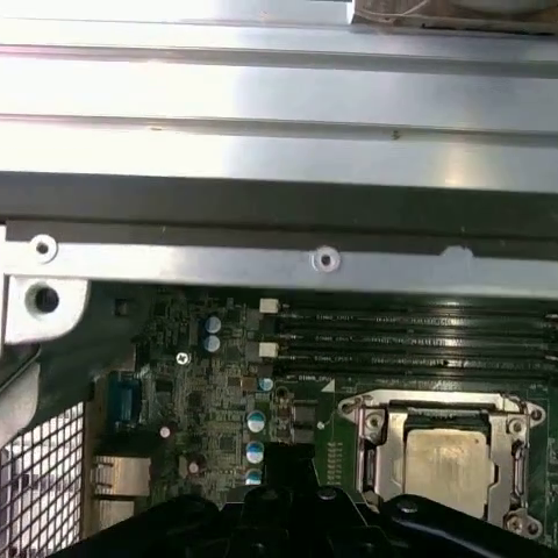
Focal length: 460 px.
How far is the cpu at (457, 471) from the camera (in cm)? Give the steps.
Actual size ≈ 4.3 cm
Edges: (405, 467), (493, 475)
Size in the image = √((493 - 405)² + (475 - 467)²) = 88 px
Distance = focal length × actual size / size in the image = 460 × 4.3 / 88 = 22.5 cm
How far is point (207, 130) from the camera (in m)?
0.26
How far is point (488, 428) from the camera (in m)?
0.22
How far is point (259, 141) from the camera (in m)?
0.26
